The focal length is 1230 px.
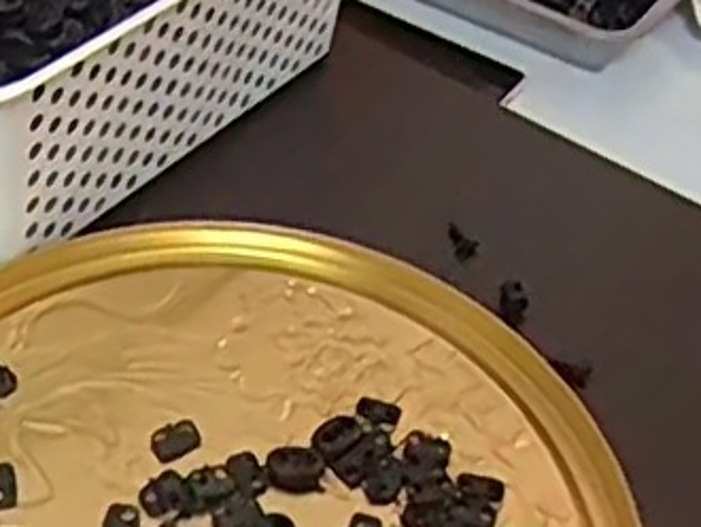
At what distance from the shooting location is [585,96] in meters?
0.955

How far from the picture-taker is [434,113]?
0.714m

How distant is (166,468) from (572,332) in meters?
0.313

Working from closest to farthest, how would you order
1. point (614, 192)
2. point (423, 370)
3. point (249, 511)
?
point (249, 511) < point (423, 370) < point (614, 192)

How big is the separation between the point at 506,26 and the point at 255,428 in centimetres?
54.1

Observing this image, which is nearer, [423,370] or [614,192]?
[423,370]

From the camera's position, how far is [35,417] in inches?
18.81

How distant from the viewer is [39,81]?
473 millimetres

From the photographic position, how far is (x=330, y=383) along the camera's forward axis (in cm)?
50.7

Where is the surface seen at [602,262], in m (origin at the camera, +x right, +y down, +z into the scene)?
(0.137, -0.001, 0.685)

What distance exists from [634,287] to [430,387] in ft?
0.676

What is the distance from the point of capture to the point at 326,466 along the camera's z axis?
1.552 ft

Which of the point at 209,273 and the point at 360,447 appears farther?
the point at 209,273

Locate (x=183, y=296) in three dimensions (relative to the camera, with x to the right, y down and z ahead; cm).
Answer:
(-7.2, 1.4, 53.4)

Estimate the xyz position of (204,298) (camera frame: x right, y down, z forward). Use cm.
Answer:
(-6.3, 1.5, 53.6)

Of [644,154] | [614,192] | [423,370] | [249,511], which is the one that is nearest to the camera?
[249,511]

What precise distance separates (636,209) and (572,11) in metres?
0.308

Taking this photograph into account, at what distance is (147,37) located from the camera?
52.5 centimetres

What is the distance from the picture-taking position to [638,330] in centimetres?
68.0

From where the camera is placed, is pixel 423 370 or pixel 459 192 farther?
pixel 459 192

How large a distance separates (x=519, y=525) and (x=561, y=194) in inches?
10.56

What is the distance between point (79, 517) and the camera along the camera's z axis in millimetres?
446
